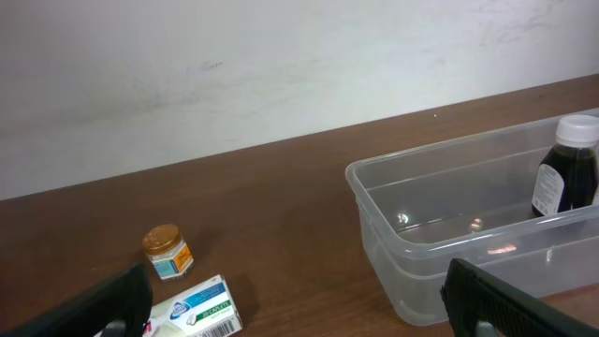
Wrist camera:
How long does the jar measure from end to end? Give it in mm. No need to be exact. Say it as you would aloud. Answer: fifty-nine millimetres
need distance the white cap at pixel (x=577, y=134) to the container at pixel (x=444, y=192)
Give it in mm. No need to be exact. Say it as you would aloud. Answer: one hundred twenty-four millimetres
